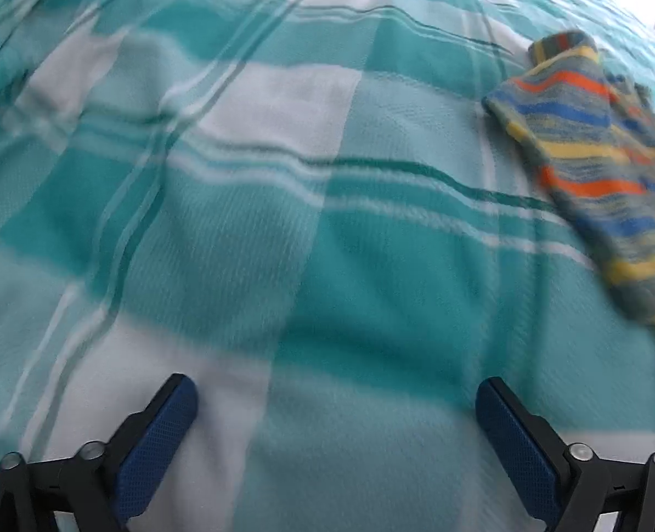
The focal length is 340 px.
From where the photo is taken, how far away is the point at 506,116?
5.74 inches

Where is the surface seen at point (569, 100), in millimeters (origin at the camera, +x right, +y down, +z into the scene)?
(141, -100, 144)

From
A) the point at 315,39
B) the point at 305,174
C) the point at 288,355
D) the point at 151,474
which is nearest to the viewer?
the point at 151,474

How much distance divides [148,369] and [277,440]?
0.048 meters

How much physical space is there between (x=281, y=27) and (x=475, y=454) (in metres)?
0.265

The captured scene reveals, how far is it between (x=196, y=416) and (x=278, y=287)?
0.163 feet

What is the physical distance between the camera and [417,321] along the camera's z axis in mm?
107

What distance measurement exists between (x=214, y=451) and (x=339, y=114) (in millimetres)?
150

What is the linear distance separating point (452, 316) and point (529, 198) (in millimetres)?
74

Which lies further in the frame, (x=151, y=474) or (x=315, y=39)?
(x=315, y=39)

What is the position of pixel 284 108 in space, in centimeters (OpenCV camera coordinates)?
(-2.2, -7.9, 15.6)

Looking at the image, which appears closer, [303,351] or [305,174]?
[303,351]

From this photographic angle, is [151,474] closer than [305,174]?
Yes

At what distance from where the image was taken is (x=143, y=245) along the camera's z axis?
116 mm

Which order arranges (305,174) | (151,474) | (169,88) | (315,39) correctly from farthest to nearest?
1. (315,39)
2. (169,88)
3. (305,174)
4. (151,474)

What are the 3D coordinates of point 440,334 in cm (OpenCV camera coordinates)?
(3.7, 2.2, 10.5)

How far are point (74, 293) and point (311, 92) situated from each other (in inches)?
5.79

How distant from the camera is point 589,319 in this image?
0.105m

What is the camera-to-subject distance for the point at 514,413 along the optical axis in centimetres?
7.6

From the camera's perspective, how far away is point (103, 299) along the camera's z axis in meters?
0.107

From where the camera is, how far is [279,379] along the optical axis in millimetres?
95

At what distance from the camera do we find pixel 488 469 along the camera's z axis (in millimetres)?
82

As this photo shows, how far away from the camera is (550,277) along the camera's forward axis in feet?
0.369
